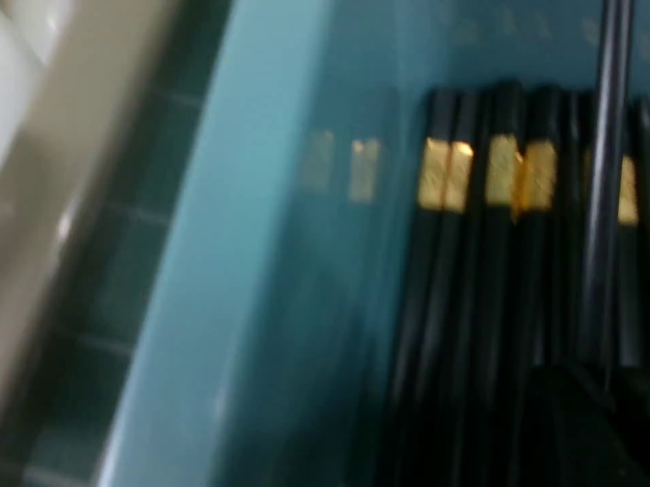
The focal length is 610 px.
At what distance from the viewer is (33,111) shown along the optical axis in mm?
94

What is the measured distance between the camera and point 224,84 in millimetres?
90

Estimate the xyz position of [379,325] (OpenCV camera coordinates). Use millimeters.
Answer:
(14, 21, 155)

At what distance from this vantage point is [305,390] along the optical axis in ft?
0.34

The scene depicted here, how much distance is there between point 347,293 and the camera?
0.12 m

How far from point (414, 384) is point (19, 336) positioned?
0.316 ft

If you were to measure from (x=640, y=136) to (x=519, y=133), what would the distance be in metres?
0.03

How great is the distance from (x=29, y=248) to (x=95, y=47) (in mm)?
32

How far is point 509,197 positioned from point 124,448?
0.389 feet

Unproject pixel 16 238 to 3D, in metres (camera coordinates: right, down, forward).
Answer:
(-0.042, -0.001, 0.088)

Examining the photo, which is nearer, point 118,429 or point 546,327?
point 118,429

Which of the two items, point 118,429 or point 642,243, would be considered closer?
point 118,429

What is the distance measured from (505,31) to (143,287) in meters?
0.12

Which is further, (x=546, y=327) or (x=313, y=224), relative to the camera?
(x=546, y=327)

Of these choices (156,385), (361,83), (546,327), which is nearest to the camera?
(156,385)

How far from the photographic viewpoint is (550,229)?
6.25 inches

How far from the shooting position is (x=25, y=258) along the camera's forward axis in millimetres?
87

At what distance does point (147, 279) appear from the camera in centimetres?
17.4

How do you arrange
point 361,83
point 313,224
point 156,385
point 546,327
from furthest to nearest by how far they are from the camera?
1. point 546,327
2. point 361,83
3. point 313,224
4. point 156,385

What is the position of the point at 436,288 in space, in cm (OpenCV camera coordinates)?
(2.9, 1.2, 15.9)

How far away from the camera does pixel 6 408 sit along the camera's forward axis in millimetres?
87

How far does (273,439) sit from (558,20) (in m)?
0.12

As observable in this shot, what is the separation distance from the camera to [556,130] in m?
0.17
